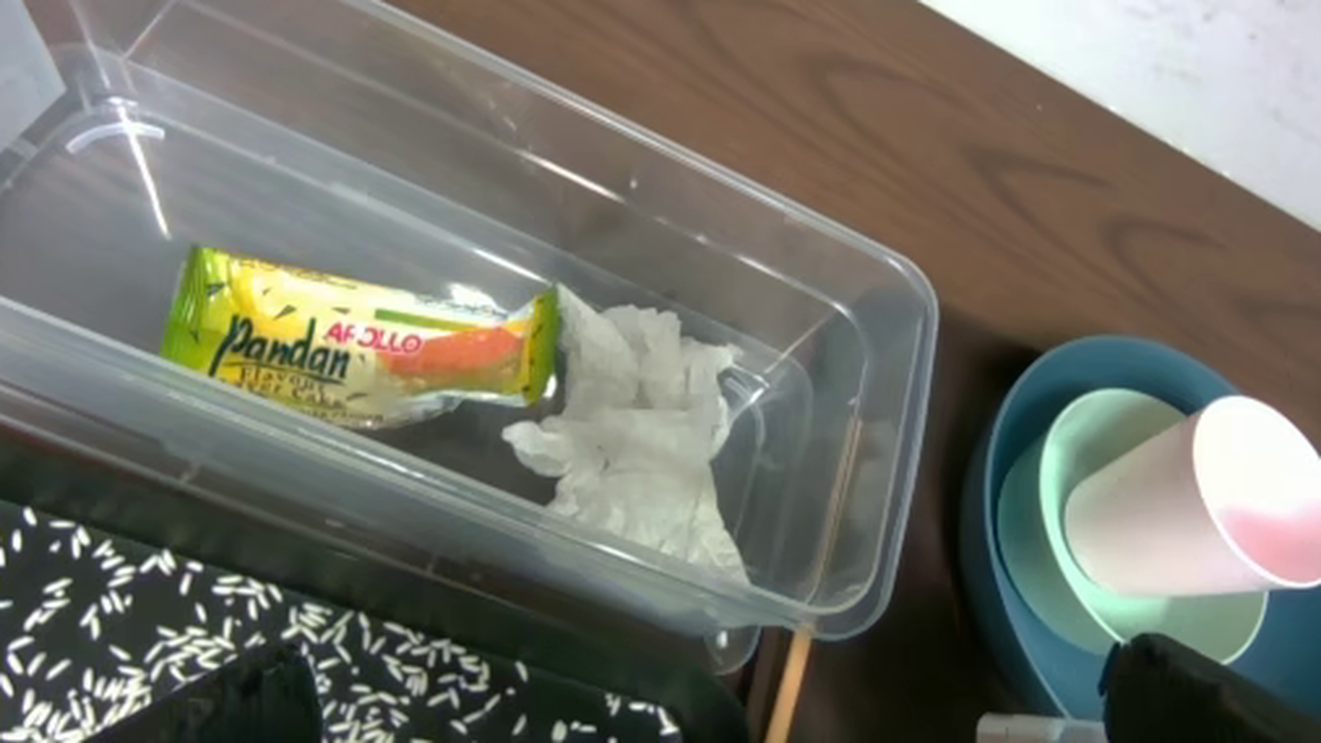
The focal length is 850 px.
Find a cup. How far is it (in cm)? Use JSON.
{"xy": [1207, 517], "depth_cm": 30.6}
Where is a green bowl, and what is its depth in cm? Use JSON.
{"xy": [1113, 418], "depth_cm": 37.0}
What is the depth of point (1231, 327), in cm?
50.6
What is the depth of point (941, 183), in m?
0.47
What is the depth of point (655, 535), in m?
0.29
